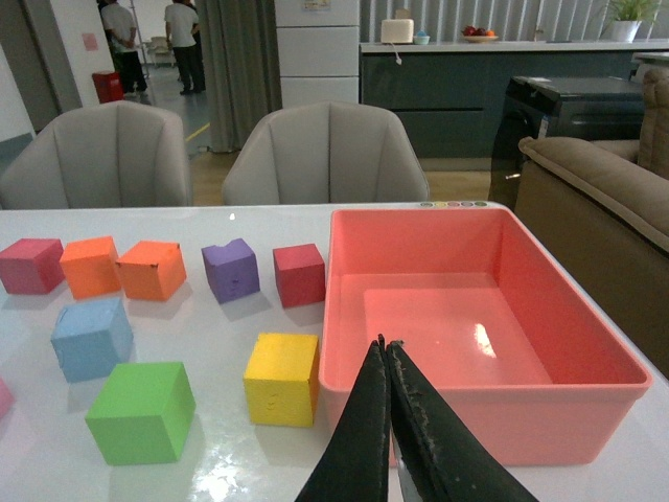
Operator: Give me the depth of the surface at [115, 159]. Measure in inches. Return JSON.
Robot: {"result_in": 41.7}
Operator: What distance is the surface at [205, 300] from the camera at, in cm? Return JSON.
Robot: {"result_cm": 58.0}
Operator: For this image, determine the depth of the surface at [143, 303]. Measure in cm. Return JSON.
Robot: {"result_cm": 57.7}
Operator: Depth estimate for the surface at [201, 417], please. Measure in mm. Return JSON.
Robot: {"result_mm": 408}
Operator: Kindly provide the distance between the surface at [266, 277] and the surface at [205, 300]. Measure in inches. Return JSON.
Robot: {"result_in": 3.8}
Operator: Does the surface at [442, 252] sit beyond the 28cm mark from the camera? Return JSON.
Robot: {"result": true}
